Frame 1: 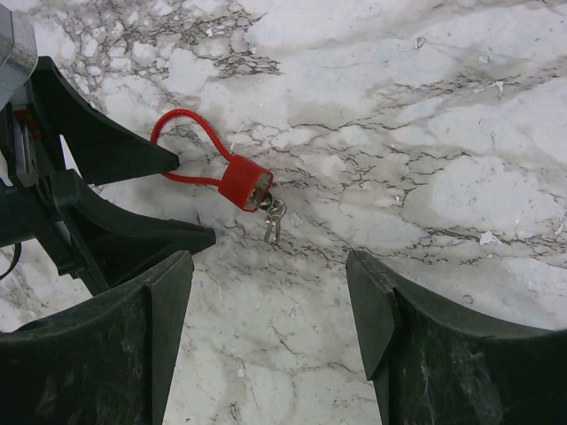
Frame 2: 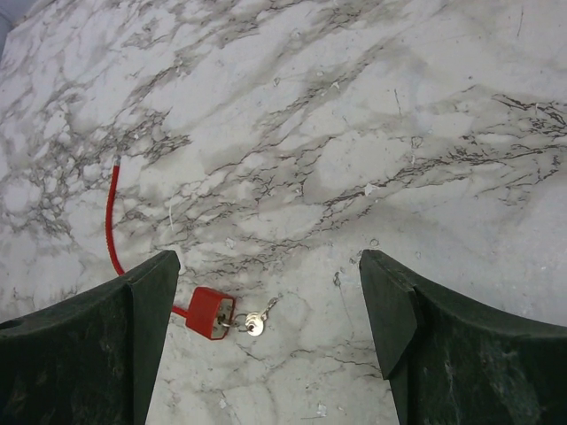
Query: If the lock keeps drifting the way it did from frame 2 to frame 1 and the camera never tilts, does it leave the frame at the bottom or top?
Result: top
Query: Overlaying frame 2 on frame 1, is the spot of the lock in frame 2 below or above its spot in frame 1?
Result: below
